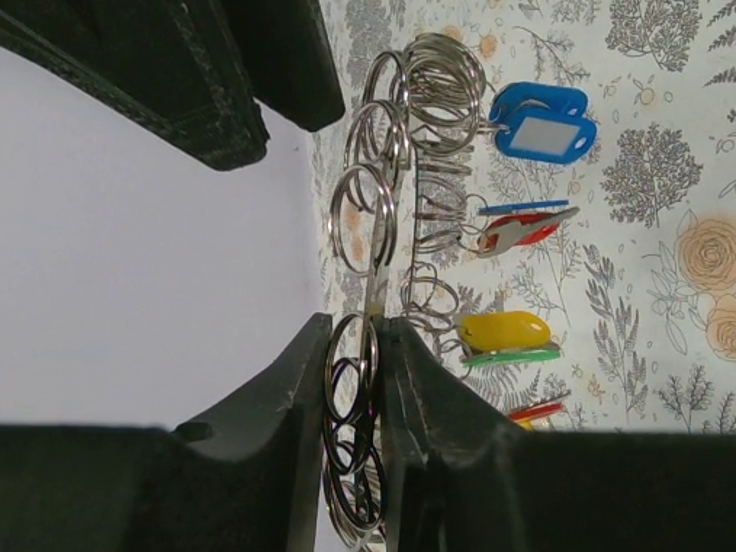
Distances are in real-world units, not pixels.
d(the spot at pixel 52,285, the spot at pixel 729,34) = 66.6 cm.
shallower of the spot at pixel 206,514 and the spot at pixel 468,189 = The spot at pixel 206,514.
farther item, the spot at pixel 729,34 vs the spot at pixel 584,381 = The spot at pixel 584,381.
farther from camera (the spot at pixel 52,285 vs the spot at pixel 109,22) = The spot at pixel 52,285.
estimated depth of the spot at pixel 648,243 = 32.7 cm.
